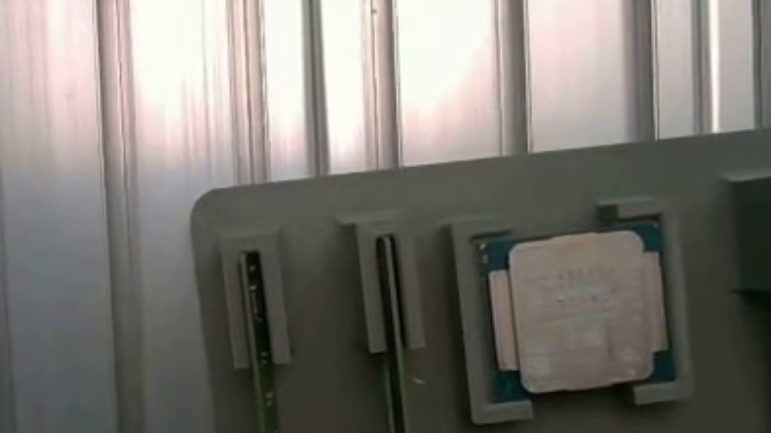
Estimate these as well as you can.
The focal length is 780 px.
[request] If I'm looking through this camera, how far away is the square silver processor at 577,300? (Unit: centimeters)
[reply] 21.4
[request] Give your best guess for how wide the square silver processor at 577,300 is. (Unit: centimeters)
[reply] 4.9
